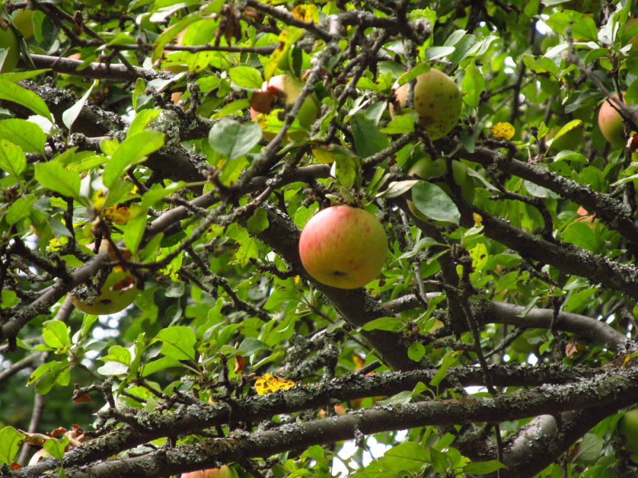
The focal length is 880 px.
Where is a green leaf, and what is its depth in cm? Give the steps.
Position in the image: (131, 153)
Edge pixels: (102, 178), (159, 131)
Size in the image = sqrt((159 - 102)**2 + (178 - 131)**2) = 74 px
Actual size ~ 5.0 cm
Depth = focal length * actual size / size in the image = 880 * 5.0 / 74 = 59.5 cm
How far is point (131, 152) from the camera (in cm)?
59.2
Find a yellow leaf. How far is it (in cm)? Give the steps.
Position in the image: (272, 384)
Edge pixels: (254, 385), (294, 383)
Size in the image = sqrt((294 - 254)**2 + (385 - 383)**2) = 40 px
Actual size ~ 4.0 cm
Depth = focal length * actual size / size in the image = 880 * 4.0 / 40 = 88.0 cm
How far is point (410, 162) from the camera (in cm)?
79.8
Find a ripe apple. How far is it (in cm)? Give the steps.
Position in the image: (343, 246)
Edge pixels: (299, 243), (387, 251)
Size in the image = sqrt((387 - 299)**2 + (251 - 243)**2) = 88 px
Actual size ~ 7.1 cm
Depth = focal length * actual size / size in the image = 880 * 7.1 / 88 = 71.0 cm
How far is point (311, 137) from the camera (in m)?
0.650
